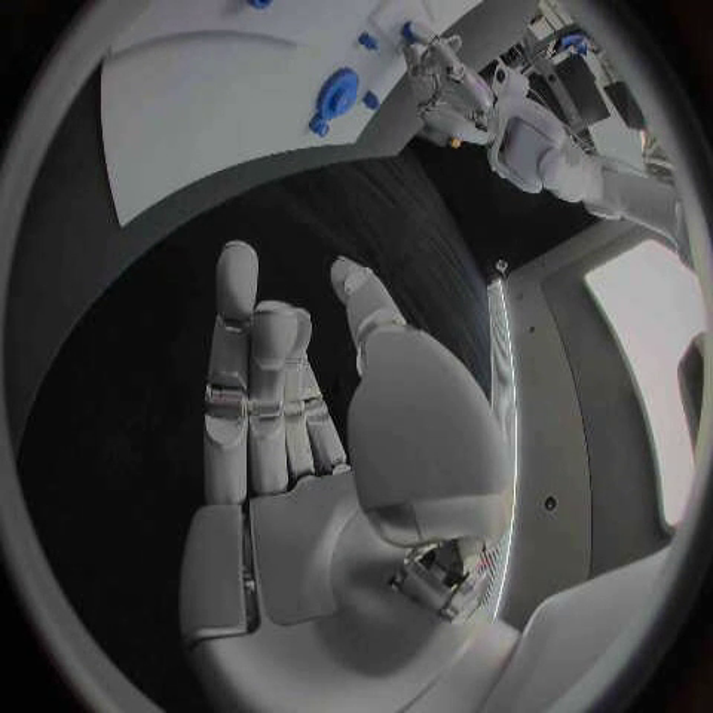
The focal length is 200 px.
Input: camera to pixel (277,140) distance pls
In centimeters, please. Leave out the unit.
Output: 17
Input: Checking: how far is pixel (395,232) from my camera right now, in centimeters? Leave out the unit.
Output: 117
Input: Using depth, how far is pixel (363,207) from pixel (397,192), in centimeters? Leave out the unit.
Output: 55
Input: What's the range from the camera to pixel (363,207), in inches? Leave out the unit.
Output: 40
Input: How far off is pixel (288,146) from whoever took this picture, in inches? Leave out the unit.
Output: 8
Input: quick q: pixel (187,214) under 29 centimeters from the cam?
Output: Yes.
